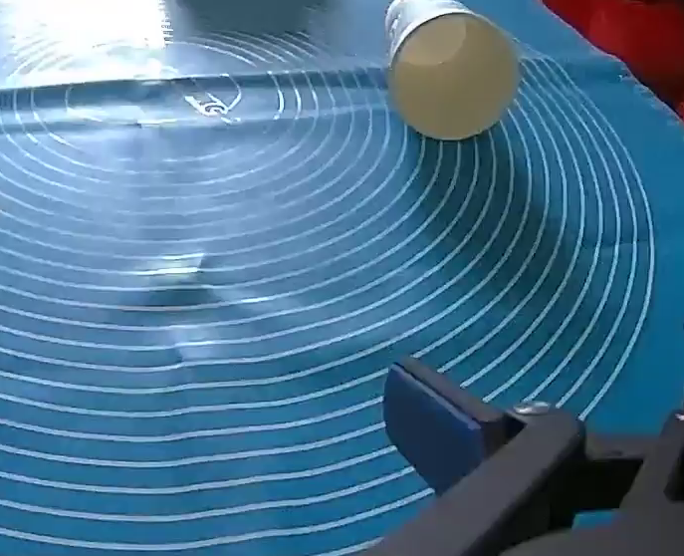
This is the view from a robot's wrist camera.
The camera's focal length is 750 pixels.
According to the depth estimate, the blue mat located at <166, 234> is 302 mm from the camera.
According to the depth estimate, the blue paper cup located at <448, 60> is 364 mm from the camera.
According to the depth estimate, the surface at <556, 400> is 268 mm from the camera.
